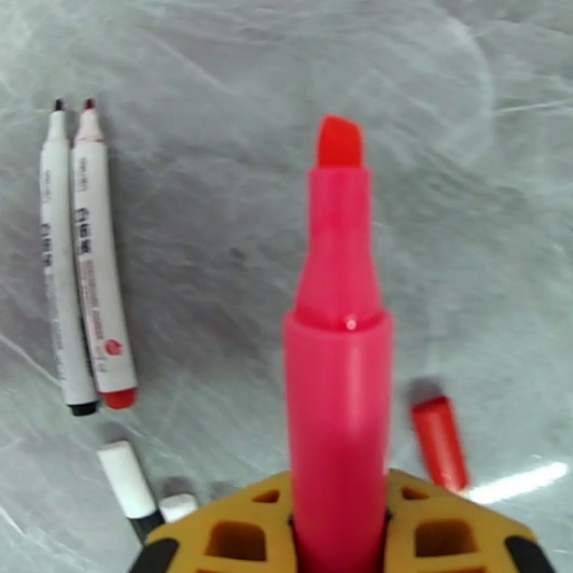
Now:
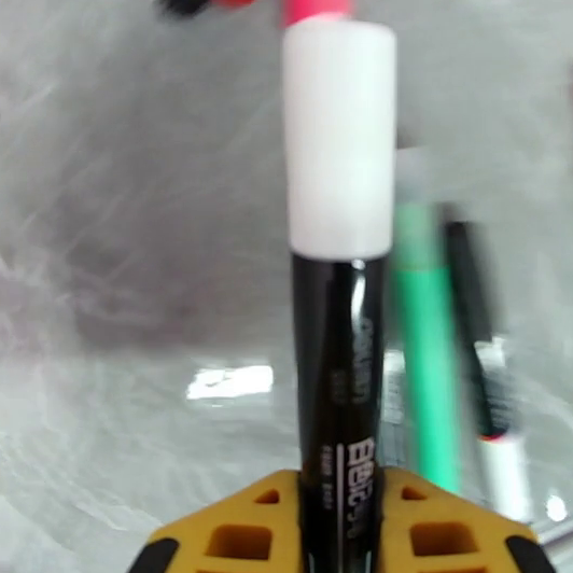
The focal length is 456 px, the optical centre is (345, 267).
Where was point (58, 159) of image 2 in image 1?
[35, 484]
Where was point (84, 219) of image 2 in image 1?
[58, 519]
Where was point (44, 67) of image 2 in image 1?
[10, 425]
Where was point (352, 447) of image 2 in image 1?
moved
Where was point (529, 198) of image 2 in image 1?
hidden
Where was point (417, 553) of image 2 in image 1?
on the gripper
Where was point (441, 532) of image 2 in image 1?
on the gripper
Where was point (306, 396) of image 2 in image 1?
on the gripper
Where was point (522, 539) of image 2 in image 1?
on the gripper
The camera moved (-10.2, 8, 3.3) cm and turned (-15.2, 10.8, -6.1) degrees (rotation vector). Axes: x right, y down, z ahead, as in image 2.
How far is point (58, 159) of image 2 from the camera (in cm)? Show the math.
Match in image 1: (35, 484)
Lens distortion: too large to triangulate
Depth by eye ≈ 11.4 cm
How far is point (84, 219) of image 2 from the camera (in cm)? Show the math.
Match in image 1: (58, 519)
Lens distortion: too large to triangulate
Depth by eye ≈ 12.0 cm
